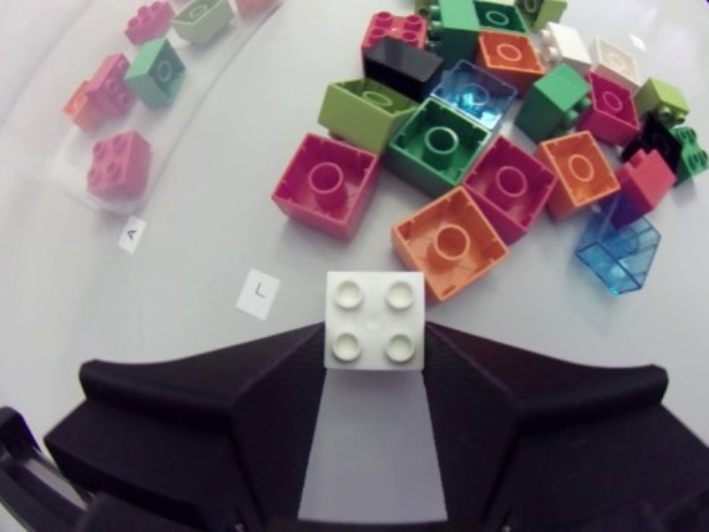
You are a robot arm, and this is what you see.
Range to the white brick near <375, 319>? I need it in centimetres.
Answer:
The depth is 10.4 cm.
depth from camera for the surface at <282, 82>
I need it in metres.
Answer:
0.162 m from the camera.
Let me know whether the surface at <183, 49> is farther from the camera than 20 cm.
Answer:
No.
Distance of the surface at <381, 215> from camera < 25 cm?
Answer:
Yes.
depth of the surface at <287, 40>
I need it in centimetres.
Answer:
I'd say 17.0 cm.
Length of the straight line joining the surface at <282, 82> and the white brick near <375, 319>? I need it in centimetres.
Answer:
13.9 cm
